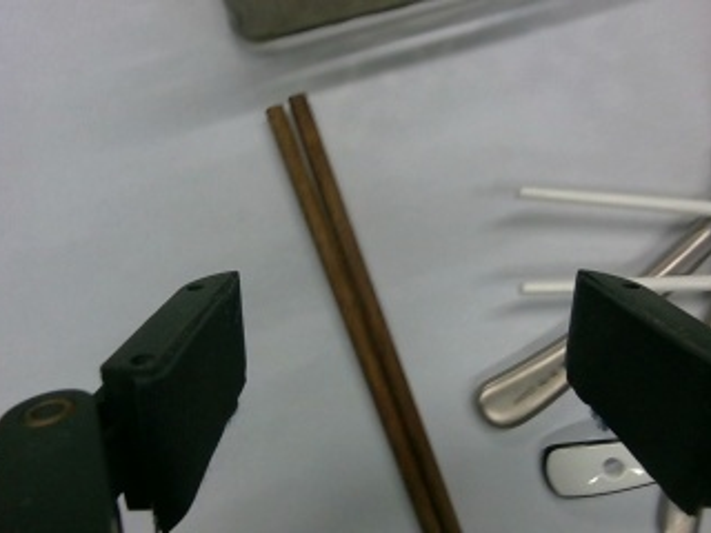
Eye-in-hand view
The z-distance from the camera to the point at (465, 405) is 16.4 centimetres.
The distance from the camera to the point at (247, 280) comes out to 16.9 centimetres.
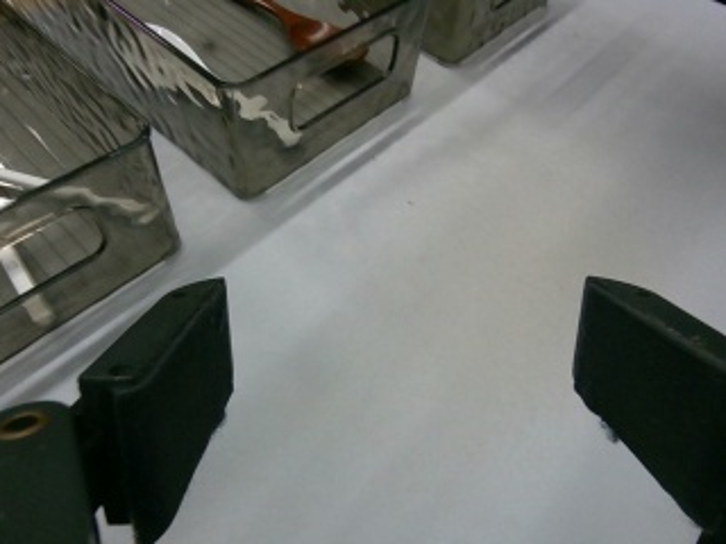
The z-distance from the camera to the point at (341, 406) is 21.9 centimetres.
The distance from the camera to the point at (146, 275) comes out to 24.5 centimetres.
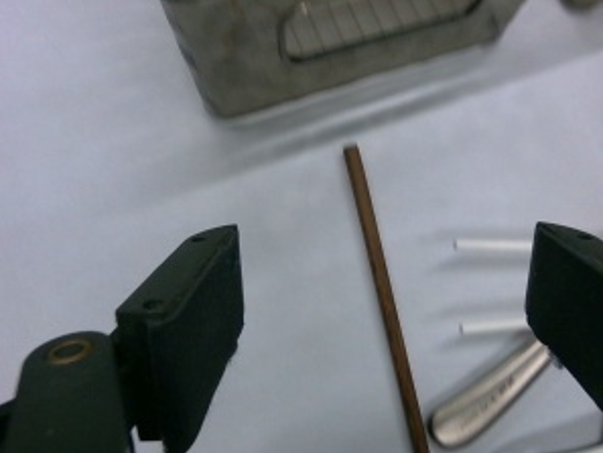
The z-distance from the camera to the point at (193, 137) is 20.0 centimetres.
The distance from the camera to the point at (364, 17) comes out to 15.9 centimetres.
